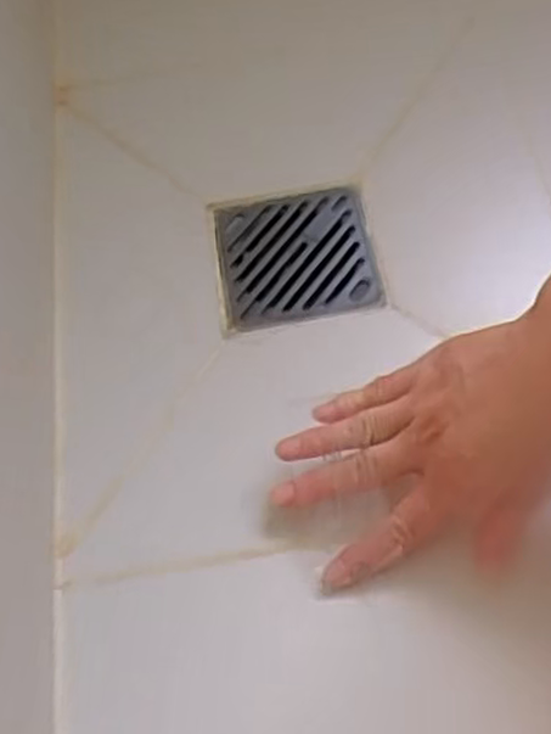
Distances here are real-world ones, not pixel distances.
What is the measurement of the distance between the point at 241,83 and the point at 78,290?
8.18 inches

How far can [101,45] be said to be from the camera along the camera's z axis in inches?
24.69

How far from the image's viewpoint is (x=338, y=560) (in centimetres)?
44.2

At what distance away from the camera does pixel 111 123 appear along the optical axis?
608 millimetres

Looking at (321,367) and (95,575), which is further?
(321,367)

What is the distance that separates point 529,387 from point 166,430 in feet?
0.721

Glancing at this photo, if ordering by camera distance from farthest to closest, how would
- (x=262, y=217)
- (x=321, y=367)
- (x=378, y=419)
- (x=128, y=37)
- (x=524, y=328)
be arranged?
(x=128, y=37) > (x=262, y=217) > (x=321, y=367) > (x=378, y=419) > (x=524, y=328)

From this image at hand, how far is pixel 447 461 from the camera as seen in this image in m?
0.405

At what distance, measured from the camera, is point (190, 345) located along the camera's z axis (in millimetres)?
528

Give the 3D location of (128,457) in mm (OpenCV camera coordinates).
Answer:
(-83, 49, 494)

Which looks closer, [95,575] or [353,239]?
[95,575]

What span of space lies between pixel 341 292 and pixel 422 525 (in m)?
0.166

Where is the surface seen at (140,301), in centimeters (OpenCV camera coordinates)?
(-8.7, -4.4, 54.9)

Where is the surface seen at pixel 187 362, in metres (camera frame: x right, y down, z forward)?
(-0.053, -0.004, 0.523)

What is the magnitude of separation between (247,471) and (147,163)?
0.244 m

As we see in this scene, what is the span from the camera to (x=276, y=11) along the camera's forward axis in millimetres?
658

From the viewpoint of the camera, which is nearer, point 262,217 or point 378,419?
point 378,419

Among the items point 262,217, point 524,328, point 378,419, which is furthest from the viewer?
point 262,217

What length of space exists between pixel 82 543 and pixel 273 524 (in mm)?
102

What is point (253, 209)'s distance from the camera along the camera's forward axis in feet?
1.858

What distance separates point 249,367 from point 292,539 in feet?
0.359

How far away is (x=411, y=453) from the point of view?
0.419 meters

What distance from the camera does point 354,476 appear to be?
437mm
